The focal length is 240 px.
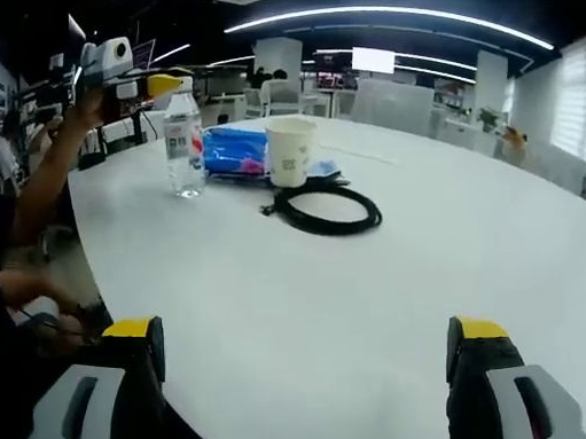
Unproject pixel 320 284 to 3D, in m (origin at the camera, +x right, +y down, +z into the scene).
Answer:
(0.024, 0.057, 0.208)

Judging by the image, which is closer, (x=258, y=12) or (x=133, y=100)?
(x=133, y=100)

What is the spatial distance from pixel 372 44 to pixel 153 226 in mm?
5070

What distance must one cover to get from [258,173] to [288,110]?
2.915m

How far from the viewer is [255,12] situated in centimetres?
300.6

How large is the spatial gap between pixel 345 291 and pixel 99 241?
29.6cm

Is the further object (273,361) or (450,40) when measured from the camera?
(450,40)

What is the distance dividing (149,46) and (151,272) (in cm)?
82.6

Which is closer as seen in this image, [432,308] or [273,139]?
[432,308]

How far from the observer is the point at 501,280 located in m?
0.200

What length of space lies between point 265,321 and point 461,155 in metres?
0.991

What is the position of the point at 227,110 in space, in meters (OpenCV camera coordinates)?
(-1.296, -2.135, 4.348)

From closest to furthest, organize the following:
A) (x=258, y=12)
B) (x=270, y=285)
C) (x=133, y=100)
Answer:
(x=270, y=285)
(x=133, y=100)
(x=258, y=12)

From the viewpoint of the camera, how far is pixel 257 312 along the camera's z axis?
0.179m

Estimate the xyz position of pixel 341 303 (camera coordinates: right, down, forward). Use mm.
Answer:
(39, 69, 190)

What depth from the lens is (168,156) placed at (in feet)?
1.058

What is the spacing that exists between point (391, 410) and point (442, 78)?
5588 mm

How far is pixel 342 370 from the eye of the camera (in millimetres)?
136

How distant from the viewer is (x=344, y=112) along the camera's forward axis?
2.468 metres

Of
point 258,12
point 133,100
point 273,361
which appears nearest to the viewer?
point 273,361

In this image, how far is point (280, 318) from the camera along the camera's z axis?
0.176 meters

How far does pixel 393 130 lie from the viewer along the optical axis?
112.5 centimetres

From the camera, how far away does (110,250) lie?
225 mm
